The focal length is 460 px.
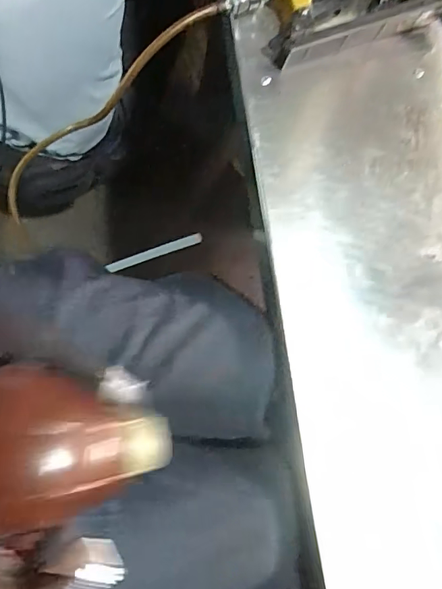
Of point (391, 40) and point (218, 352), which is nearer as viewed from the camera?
point (218, 352)

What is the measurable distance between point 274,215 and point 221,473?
0.229m

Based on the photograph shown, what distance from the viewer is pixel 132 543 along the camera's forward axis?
0.352 metres

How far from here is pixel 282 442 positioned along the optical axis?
0.430 metres

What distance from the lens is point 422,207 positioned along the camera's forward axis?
453mm

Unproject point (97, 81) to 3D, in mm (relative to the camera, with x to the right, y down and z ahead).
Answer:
(-208, -358, 719)

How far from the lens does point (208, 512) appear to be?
37.1 cm

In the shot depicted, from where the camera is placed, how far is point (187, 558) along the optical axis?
0.356 meters

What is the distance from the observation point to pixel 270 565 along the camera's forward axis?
36.4cm

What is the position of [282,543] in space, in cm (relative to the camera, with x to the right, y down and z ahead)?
(4.1, 18.6, 37.1)

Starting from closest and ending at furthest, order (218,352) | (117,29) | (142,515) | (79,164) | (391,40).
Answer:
(142,515) < (218,352) < (391,40) < (117,29) < (79,164)

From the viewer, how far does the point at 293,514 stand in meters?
0.385

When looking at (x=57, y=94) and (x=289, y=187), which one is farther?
(x=57, y=94)

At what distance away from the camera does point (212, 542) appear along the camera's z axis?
0.361 meters

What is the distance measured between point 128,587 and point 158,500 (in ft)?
0.207

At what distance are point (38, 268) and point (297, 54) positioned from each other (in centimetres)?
33.6

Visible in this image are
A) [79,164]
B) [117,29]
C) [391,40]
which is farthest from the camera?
[79,164]

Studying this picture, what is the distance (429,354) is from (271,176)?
8.00 inches

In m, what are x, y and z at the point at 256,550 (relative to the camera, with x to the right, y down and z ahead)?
(0.022, 0.190, 0.364)

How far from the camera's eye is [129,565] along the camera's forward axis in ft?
1.148

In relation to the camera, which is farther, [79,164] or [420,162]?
[79,164]

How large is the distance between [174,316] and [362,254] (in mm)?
174
